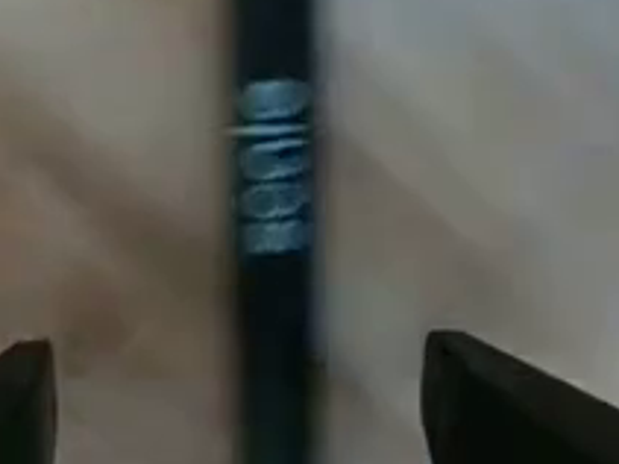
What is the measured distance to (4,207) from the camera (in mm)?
105

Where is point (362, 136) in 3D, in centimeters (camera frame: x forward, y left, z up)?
(10.8, -0.5, 1.1)

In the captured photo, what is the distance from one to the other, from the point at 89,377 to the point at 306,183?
35 millimetres

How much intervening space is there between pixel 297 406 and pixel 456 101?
0.129 ft

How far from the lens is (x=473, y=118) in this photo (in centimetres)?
10.9

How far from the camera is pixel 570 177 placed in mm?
113

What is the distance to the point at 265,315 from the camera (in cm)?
11.0

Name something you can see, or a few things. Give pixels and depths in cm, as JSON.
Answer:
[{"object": "black pen", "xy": [271, 174], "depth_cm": 10.4}]

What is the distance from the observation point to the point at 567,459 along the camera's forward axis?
8.1cm

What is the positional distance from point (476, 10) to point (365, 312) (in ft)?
0.12

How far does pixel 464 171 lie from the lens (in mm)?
111

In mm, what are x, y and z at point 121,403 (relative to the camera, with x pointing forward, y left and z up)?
(114, 23, -21)

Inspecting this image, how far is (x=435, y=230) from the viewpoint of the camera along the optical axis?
113mm

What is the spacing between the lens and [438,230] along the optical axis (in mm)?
113

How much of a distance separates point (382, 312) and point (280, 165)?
0.02 metres
